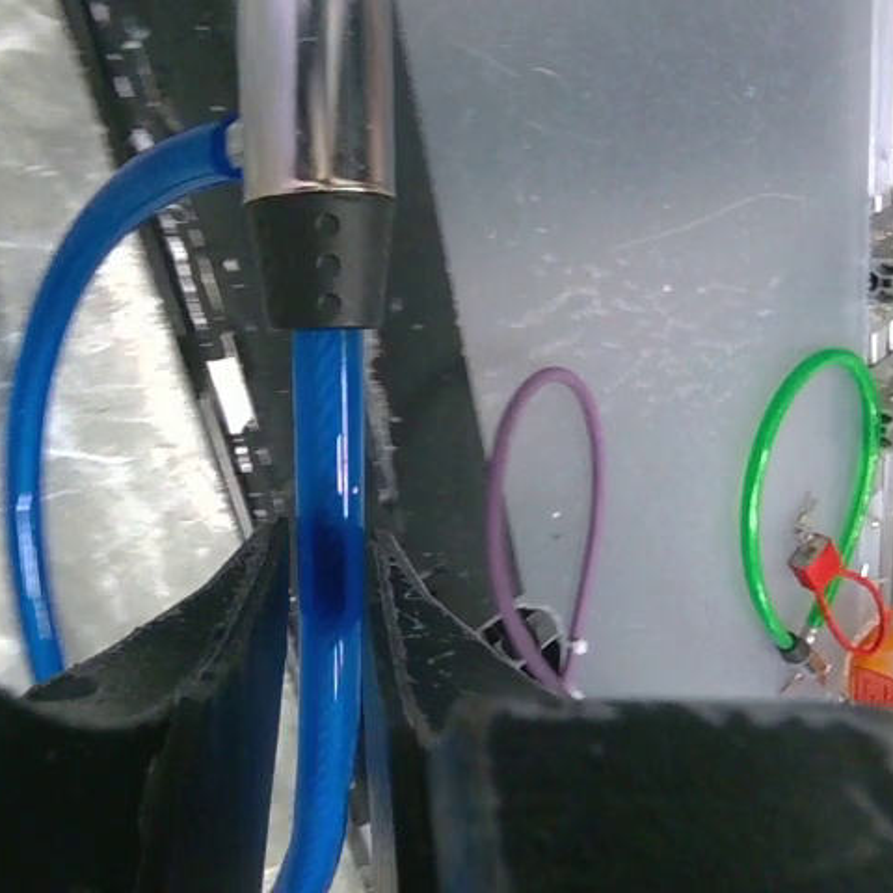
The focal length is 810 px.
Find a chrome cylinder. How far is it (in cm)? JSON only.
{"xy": [315, 45], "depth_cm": 10.9}
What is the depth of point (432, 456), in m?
0.368
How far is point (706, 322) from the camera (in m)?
0.472
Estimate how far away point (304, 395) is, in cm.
12.0
